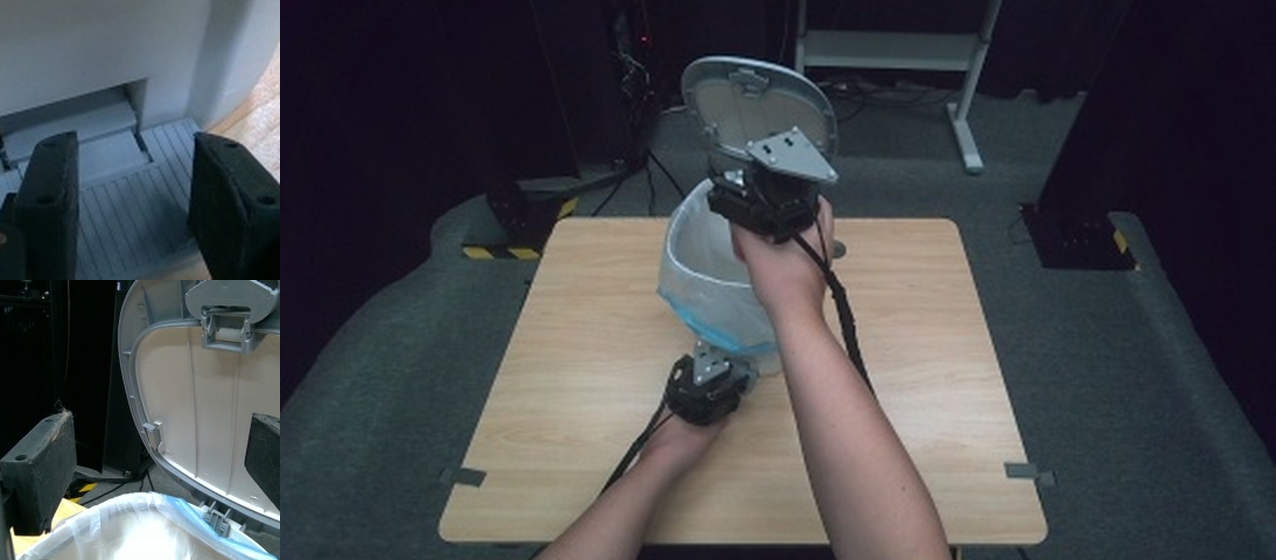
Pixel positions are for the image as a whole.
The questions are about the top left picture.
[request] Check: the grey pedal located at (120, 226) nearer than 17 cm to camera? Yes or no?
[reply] Yes
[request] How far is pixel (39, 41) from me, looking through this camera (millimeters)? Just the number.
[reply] 82
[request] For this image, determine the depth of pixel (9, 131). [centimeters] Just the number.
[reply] 11.2
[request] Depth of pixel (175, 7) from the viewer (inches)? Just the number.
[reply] 3.6
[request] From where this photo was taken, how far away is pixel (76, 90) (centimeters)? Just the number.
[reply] 10.2
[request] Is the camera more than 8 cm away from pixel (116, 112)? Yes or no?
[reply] Yes
